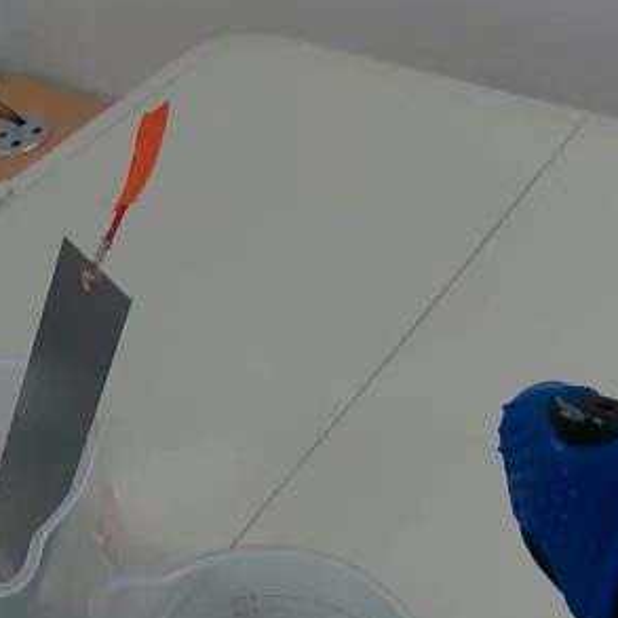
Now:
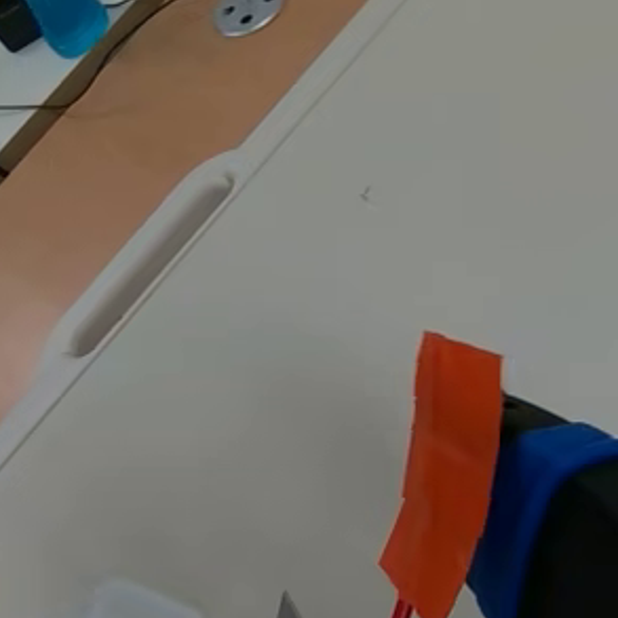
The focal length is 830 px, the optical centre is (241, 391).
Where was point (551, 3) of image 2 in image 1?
[230, 116]
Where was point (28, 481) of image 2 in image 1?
out of view
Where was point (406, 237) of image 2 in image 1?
[129, 229]
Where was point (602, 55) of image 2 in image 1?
[256, 145]
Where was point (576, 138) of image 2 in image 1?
[238, 184]
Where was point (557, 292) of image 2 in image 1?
[219, 259]
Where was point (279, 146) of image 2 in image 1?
[47, 175]
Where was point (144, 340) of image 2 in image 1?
out of view
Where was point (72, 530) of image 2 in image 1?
out of view
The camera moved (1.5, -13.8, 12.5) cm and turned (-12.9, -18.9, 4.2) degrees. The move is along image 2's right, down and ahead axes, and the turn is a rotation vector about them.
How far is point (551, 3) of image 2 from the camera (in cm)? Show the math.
In image 1: (230, 116)
Lens distortion: too large to triangulate
Depth ≈ 32.6 cm
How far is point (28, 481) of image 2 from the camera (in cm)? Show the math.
In image 1: out of view, so can't triangulate
Depth ≈ 33.4 cm
